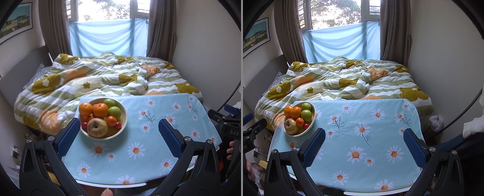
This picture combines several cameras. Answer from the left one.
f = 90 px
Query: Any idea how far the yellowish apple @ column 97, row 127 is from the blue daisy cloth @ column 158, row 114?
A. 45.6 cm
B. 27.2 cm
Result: B
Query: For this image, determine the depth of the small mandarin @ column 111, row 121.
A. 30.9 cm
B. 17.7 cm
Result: A
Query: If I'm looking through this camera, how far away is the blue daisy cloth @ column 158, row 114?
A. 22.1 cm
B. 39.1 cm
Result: B
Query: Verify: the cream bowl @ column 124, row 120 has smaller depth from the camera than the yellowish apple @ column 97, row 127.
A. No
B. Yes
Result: A
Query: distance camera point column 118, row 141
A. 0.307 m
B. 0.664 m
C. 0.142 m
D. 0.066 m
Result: A
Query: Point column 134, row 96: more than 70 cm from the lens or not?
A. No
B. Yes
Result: A
